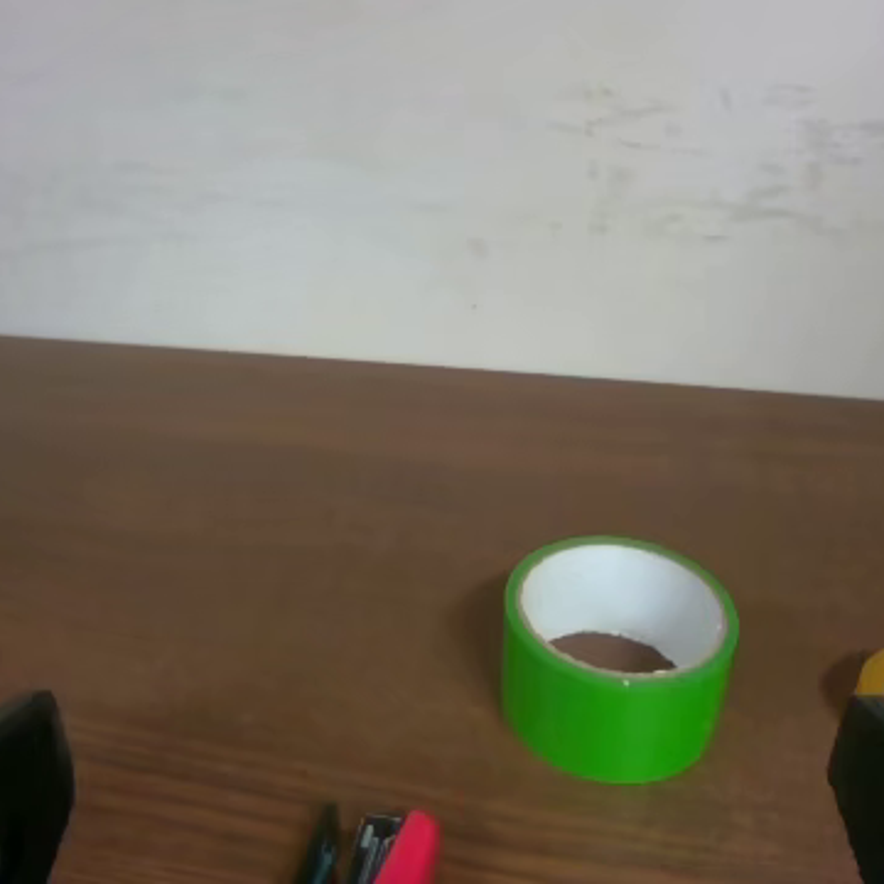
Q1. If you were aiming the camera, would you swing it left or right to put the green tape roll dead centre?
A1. right

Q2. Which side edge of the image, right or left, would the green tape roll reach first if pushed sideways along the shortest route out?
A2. right

